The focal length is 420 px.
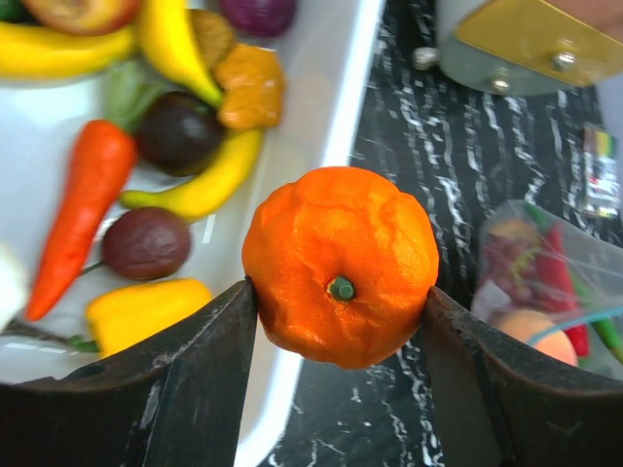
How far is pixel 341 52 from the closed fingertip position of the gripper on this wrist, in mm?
201

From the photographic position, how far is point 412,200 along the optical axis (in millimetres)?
133

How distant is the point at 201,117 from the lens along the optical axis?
0.312 meters

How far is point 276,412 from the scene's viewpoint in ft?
0.779

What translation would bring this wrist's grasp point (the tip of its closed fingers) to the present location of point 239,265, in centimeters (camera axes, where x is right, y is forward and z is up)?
(-6.6, 19.5, -0.5)

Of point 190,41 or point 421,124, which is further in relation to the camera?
point 421,124

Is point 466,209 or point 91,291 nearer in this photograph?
point 91,291

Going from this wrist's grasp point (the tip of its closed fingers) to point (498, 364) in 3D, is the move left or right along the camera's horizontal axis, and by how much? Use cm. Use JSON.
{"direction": "right", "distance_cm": 2.4}

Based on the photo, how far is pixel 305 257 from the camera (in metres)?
0.127

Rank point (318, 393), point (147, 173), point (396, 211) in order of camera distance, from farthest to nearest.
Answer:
point (318, 393) → point (147, 173) → point (396, 211)

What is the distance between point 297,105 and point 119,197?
150mm

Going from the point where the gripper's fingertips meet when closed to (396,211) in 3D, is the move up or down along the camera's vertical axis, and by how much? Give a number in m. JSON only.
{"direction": "up", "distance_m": 0.027}

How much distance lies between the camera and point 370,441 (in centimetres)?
43.4

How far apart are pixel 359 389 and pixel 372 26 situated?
1.108ft

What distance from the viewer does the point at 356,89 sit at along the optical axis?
276mm

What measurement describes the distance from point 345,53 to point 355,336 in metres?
0.218

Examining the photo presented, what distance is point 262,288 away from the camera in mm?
135

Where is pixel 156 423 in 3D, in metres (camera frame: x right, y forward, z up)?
(-0.025, 0.068, -0.030)

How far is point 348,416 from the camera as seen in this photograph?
0.425m

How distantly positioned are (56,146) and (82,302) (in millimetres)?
115

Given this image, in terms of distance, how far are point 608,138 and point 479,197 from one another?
335 mm

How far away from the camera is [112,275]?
0.317 m

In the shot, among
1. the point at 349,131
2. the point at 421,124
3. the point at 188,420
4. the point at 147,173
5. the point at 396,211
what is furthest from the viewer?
the point at 421,124

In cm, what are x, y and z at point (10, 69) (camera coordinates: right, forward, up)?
(-19.9, 29.3, 10.9)

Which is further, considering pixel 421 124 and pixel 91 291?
pixel 421 124

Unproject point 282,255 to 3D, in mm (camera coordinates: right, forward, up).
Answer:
(-8, 128, -7)

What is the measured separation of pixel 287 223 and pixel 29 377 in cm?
25.9
